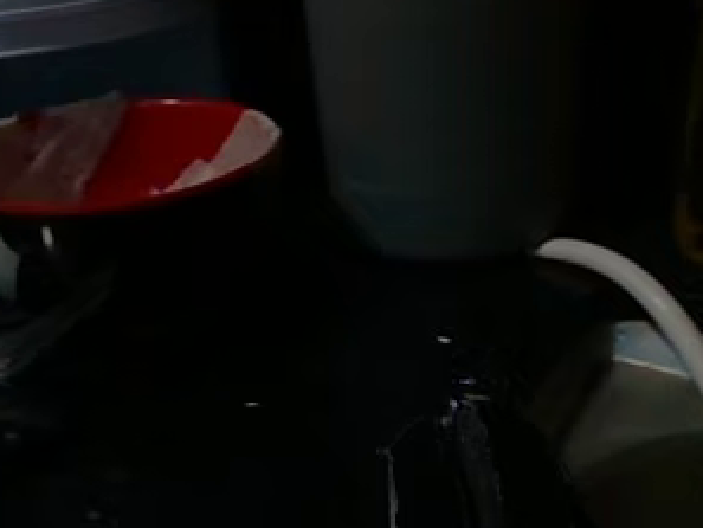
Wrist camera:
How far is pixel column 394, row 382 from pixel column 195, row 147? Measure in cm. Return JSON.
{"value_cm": 15.1}
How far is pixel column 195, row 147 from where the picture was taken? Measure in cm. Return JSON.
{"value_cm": 42.2}
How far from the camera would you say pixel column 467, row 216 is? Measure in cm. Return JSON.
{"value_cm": 39.9}
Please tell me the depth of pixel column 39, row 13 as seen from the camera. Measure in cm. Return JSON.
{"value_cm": 38.9}
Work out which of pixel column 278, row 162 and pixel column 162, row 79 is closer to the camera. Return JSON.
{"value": "pixel column 278, row 162"}
